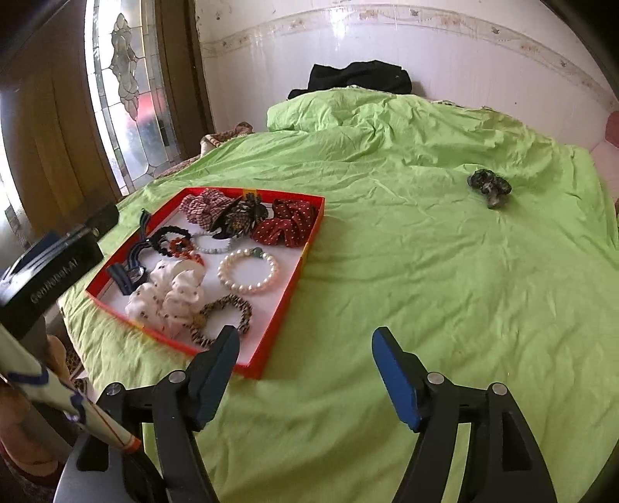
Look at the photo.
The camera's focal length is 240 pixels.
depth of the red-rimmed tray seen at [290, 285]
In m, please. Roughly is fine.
0.23 m
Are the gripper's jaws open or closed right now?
The gripper's jaws are open.
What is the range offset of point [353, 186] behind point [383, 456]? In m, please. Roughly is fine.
0.30 m
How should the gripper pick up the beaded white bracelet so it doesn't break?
Gently, without stretching it
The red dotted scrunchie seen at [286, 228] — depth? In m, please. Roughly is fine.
0.28 m
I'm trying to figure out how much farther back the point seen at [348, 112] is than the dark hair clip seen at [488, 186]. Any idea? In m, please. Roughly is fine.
0.21 m
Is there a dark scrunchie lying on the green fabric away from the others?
Yes, a dark scrunchie is lying by itself on the green fabric.
